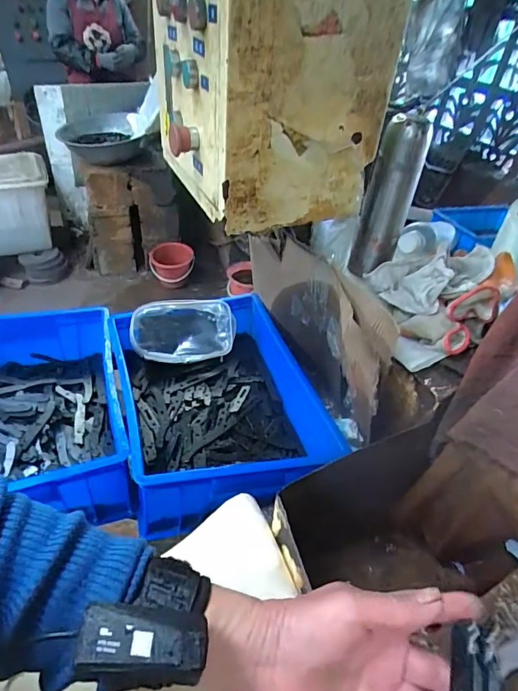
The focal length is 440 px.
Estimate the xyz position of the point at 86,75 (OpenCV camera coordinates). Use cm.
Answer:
(-89.8, -140.1, 218.9)

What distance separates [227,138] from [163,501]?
0.45 meters

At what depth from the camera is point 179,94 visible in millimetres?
558

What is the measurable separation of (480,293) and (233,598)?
447mm

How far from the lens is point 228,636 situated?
10.87 inches

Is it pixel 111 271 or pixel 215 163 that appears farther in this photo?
pixel 111 271

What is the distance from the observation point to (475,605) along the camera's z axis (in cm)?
33.0

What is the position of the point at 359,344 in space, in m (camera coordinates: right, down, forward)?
(0.124, -0.001, 0.561)

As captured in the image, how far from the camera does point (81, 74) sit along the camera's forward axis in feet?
7.16

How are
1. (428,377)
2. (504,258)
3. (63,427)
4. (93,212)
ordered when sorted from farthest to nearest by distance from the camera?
(93,212)
(63,427)
(504,258)
(428,377)

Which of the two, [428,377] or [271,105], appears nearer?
[271,105]

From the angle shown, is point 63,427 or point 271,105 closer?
point 271,105

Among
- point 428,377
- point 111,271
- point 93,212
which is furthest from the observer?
point 111,271

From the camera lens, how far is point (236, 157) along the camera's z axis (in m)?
0.48

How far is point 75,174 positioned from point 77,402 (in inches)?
73.52

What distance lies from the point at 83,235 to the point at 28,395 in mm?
1872

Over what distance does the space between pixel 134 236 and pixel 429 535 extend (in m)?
2.02

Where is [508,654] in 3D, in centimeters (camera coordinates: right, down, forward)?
(22.9, 28.5, 43.0)

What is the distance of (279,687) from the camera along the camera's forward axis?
28.2 centimetres

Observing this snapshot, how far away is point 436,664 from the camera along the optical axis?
1.010 ft

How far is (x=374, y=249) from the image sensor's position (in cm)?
70.1

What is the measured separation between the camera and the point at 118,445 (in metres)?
0.61

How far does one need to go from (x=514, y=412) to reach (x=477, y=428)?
4.2 cm
